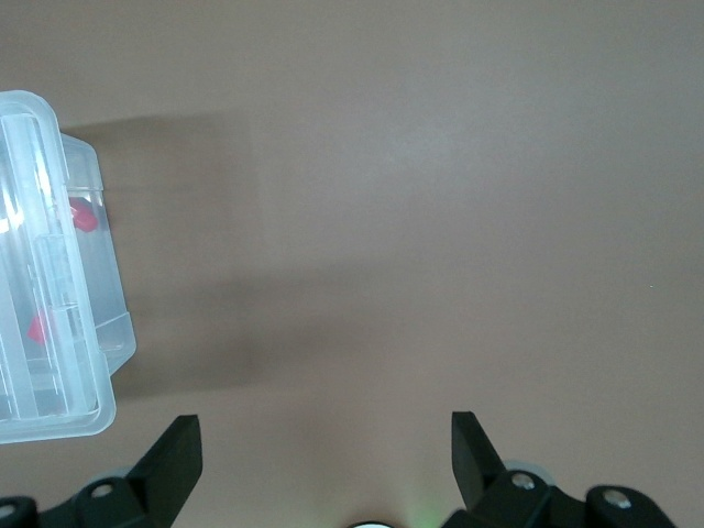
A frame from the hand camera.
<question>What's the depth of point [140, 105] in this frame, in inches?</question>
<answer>Roughly 24.6 in</answer>
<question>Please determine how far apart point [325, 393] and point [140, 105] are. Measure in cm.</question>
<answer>Roughly 51.9 cm</answer>
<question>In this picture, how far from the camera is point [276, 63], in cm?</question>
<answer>Roughly 60.8 cm</answer>
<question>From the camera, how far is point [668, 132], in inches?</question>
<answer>Roughly 23.7 in</answer>
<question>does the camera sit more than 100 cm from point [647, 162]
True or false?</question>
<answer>False</answer>
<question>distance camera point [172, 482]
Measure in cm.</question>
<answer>Roughly 12.7 cm</answer>
